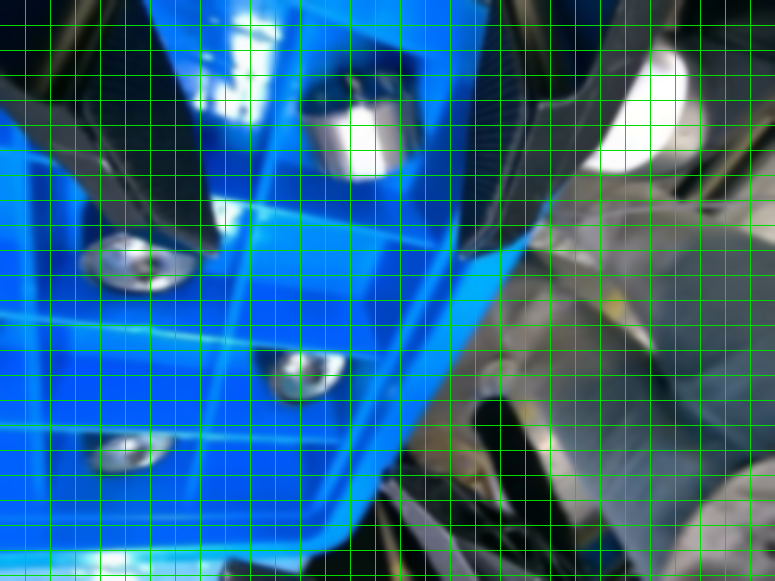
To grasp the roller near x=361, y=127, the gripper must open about 34 millimetres.
